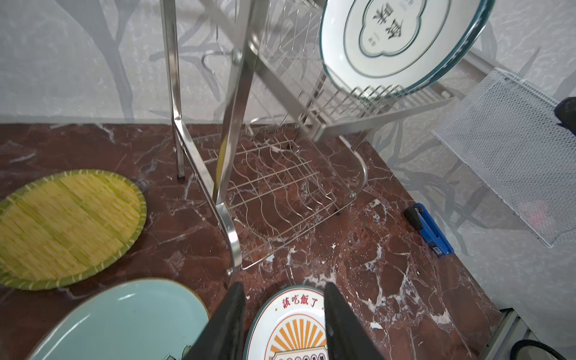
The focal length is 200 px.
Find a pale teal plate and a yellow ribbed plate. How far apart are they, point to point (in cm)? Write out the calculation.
Pale teal plate: pixel (141, 320), depth ≈ 27.7 cm
Yellow ribbed plate: pixel (73, 220), depth ≈ 31.5 cm
Difference in the image plane ≈ 18.0 cm
Depth difference = 31.5 - 27.7 = 3.8 cm
Total distance = √(difference in the image plane² + depth difference²) = √(18.0² + 3.8²) = 18.4 cm
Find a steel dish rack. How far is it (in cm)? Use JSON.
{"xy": [280, 171], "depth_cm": 54.3}
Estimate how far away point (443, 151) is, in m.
0.66
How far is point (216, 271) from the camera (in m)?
0.35
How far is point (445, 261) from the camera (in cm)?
57.7
